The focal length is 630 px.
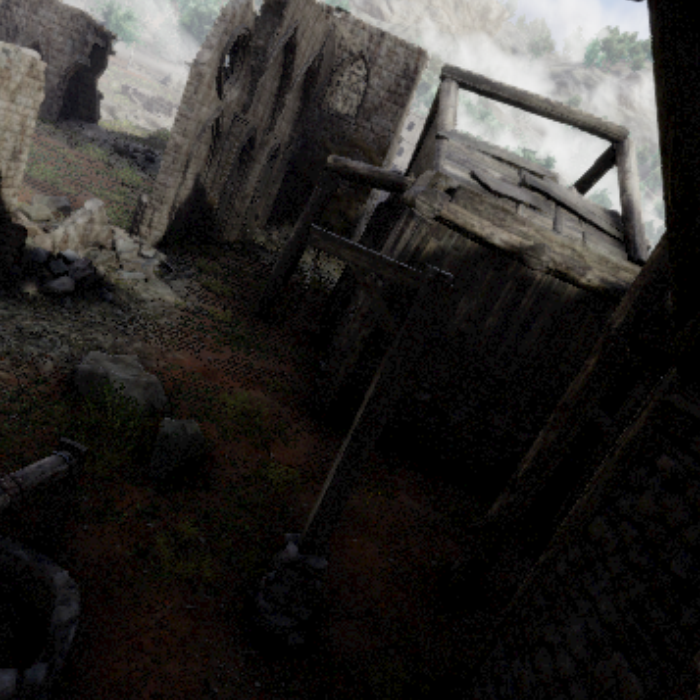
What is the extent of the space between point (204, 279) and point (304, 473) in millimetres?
9837

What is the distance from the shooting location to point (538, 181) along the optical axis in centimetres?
1413

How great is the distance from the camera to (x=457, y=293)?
1347 centimetres

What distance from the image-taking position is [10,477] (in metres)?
5.37

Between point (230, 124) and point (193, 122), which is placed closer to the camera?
point (193, 122)

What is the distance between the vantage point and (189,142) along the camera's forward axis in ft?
65.4

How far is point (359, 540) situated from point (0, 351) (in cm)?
690

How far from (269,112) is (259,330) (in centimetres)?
1261

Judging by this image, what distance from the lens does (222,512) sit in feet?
30.2

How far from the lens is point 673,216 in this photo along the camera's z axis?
5.49m

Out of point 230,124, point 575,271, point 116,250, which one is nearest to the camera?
point 575,271

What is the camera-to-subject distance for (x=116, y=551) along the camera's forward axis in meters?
7.66

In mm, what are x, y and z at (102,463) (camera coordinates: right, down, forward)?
(-3578, 1665, 8974)

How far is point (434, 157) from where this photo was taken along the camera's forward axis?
14191 mm

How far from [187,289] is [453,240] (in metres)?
8.01

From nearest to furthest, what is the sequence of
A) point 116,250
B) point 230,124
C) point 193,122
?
1. point 116,250
2. point 193,122
3. point 230,124

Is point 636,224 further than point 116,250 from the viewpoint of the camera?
No

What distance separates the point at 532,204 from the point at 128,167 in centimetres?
2358

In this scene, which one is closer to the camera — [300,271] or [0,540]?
[0,540]

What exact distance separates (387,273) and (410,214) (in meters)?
6.87

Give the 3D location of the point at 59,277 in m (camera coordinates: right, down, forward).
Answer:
(-6.27, -1.52, 13.82)

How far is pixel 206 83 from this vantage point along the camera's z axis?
63.9 feet

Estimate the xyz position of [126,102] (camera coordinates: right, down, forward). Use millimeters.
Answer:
(-21991, -24006, 64761)
